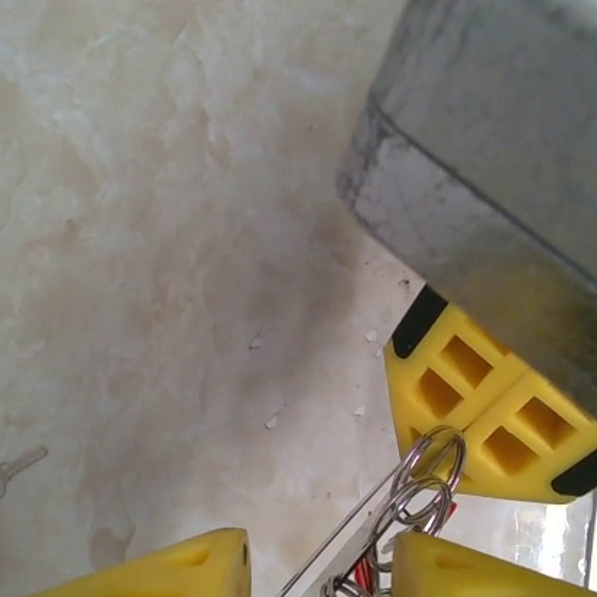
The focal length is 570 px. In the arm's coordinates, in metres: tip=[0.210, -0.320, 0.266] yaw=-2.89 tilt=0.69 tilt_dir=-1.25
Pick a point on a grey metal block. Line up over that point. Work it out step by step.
Grey metal block: at (587, 188)
Spot straight below the gripper: (344, 505)
Error right in the picture ≈ 0.020 m
Error up in the picture ≈ 0.030 m
Picture right, in the arm's axes = (cos(yaw), sin(yaw)) = (cos(-2.89), sin(-2.89)) = (-0.969, -0.249)
Picture up, in the arm's axes = (-sin(yaw), cos(yaw)) = (0.249, -0.969)
Move = error right × picture right + error up × picture up = 0.020 × (-0.969, -0.249) + 0.030 × (0.249, -0.969) = (-0.012, -0.034) m
New position = tip + move = (0.210, -0.320) + (-0.012, -0.034) = (0.198, -0.354) m
Length of the move = √((-0.012)² + (-0.034)²) = 0.036 m
Already lined up (within 0.02 m)? 0.036 ≥ 0.02, so no
